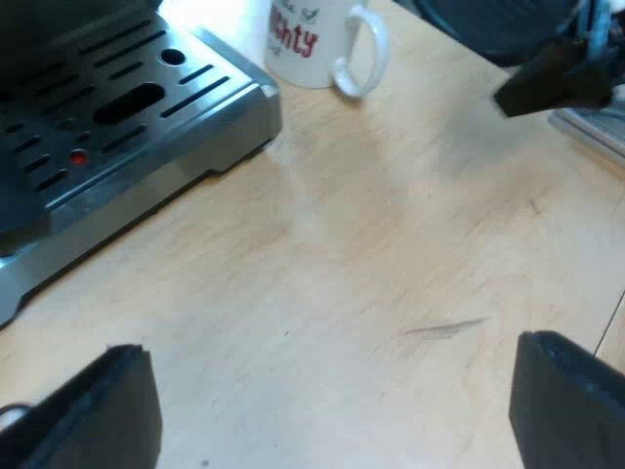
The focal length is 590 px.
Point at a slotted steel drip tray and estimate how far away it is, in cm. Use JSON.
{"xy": [120, 114], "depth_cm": 39.7}
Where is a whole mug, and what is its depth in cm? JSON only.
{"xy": [311, 39], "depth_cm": 48.8}
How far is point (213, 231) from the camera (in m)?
0.418
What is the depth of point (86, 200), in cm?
34.5
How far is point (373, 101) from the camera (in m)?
0.539
